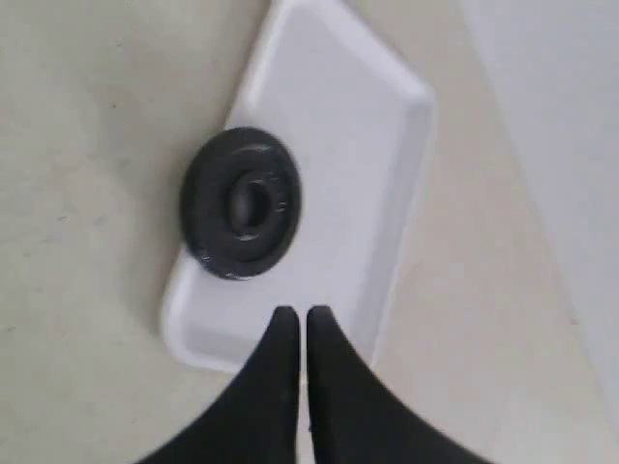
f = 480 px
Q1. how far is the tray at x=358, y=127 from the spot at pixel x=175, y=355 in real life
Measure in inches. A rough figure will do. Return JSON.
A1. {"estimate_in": 9}

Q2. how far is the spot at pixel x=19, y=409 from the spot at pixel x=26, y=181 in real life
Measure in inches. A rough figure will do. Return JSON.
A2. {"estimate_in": 4}

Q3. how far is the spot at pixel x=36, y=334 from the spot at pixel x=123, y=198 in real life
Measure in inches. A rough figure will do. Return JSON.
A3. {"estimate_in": 3}

